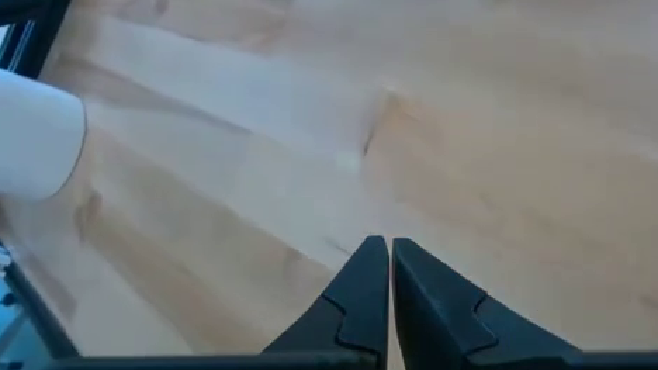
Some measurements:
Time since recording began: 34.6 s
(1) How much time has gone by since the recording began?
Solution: 34.6 seconds have gone by since the recording began.
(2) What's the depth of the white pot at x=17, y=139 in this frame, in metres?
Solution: Estimated at 0.354m.
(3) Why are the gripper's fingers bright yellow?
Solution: They aren't yellow; the gripper's fingers are black or very dark.
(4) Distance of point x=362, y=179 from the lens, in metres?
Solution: The camera is 0.212m from point x=362, y=179.
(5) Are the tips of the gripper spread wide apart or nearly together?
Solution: The gripper's tips are nearly together, with just a narrow gap between them.
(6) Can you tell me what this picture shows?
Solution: A dark two-fingered gripper points over a pale wooden surface, with a smooth white rounded object partly in view at the left edge.
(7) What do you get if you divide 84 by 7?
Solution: It's 12.
